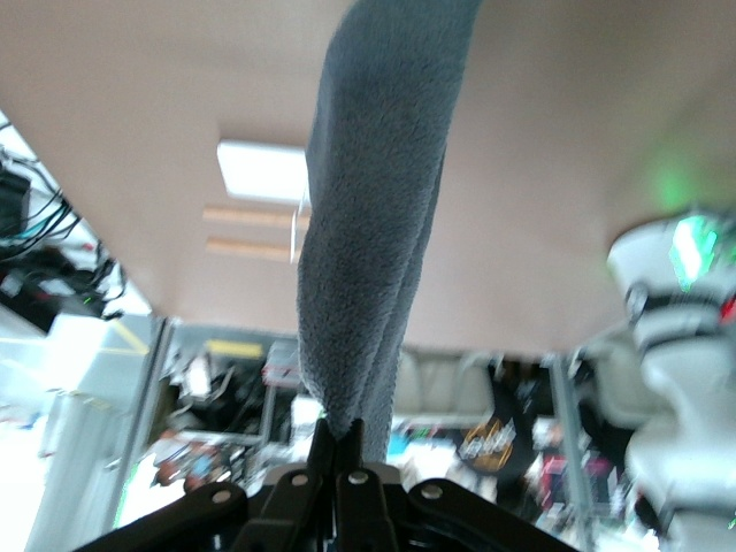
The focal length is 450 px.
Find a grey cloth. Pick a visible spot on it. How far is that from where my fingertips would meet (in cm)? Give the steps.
Where the fingertips would meet: pixel (341, 439), depth ≈ 16.4 cm
Grey cloth: pixel (395, 63), depth ≈ 17.0 cm
Forward = object depth - fingertip depth = 17.0 - 16.4 = 0.6 cm
Right of the fingertips ≈ 2.0 cm
Down from the fingertips ≈ -14.2 cm
Straight-line distance = √(forward² + right² + down²) = √(0.6² + 2.0² + (-14.2)²) = 14.4 cm
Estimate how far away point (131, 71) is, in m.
0.517
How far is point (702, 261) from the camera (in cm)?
64.5
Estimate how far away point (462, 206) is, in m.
0.691
